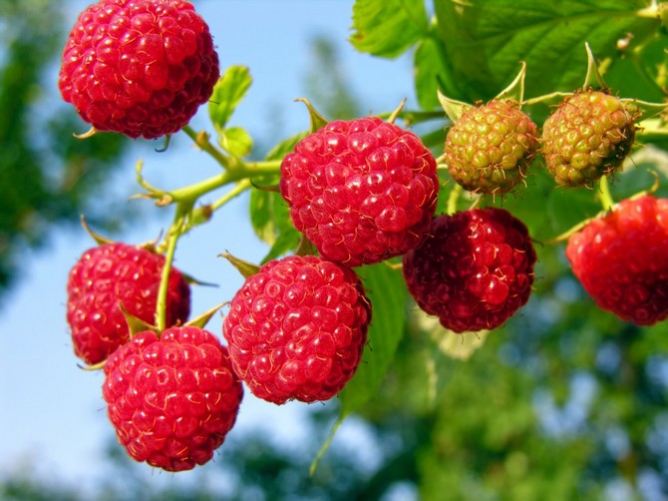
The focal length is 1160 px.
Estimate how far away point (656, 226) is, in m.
0.165
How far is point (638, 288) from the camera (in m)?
0.164
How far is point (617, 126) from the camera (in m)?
0.135
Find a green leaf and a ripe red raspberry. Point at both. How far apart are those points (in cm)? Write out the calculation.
Green leaf: pixel (378, 341), depth ≈ 19.4 cm
Ripe red raspberry: pixel (360, 191), depth ≈ 14.0 cm
Offset in the image plane ≈ 2.3 cm
Depth offset = 19.4 − 14.0 = 5.4 cm
Total distance = √(offset in the image plane² + depth offset²) = √(2.3² + 5.4²) = 5.9 cm
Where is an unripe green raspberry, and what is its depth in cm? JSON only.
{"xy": [587, 138], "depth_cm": 13.2}
